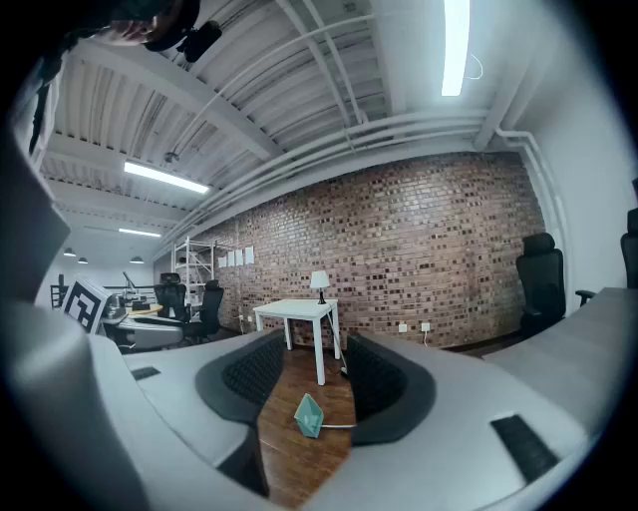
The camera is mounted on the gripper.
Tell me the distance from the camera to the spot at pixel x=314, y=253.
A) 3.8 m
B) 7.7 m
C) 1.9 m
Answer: C
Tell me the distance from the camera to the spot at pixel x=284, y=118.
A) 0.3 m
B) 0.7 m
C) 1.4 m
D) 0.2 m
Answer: C
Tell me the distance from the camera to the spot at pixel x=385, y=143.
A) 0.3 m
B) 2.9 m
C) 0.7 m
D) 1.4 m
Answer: D
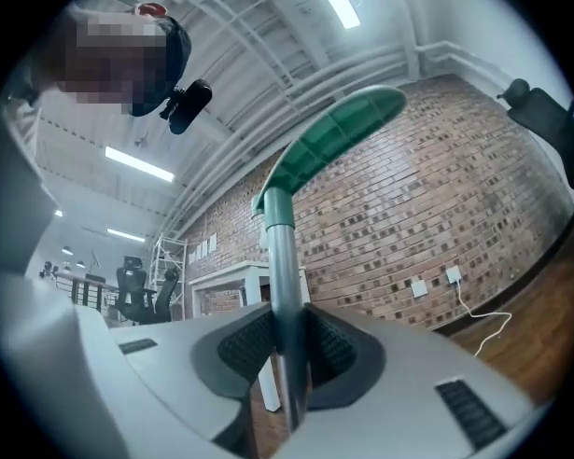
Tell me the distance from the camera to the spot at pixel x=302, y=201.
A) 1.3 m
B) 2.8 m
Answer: A
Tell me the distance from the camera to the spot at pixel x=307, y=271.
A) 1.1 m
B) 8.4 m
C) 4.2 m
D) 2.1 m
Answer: A
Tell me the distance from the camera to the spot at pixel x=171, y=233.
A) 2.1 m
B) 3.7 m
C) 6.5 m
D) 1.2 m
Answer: B
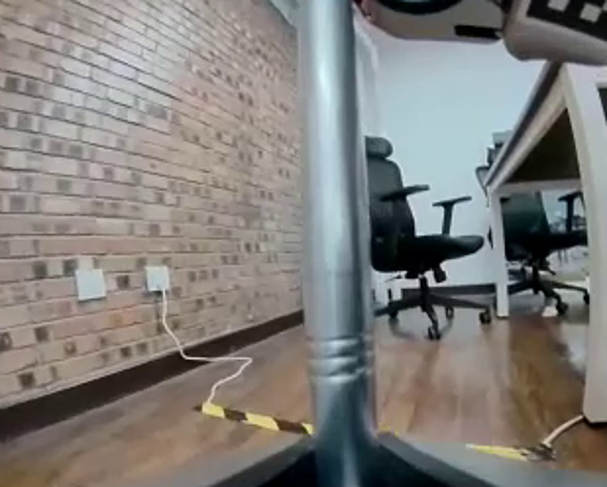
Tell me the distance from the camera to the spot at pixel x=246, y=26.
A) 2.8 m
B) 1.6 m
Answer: B
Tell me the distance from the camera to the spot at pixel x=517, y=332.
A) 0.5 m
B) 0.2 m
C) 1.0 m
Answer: C
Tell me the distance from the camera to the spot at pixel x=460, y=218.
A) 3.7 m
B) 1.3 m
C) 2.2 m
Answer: C
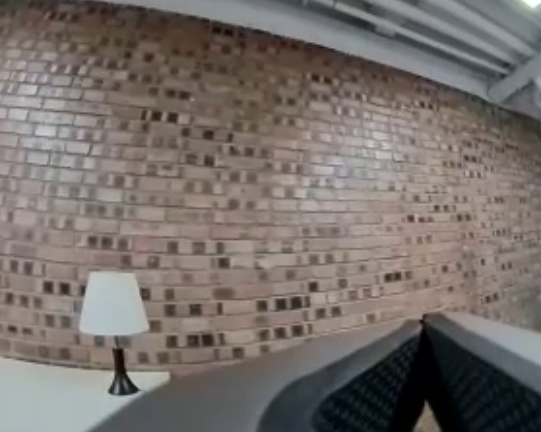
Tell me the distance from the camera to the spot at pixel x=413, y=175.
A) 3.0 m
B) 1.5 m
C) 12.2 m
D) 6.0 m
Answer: B
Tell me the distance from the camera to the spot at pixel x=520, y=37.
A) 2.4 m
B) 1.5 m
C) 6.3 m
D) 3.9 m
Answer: B
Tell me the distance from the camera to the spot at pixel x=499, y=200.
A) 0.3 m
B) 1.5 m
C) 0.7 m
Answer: B
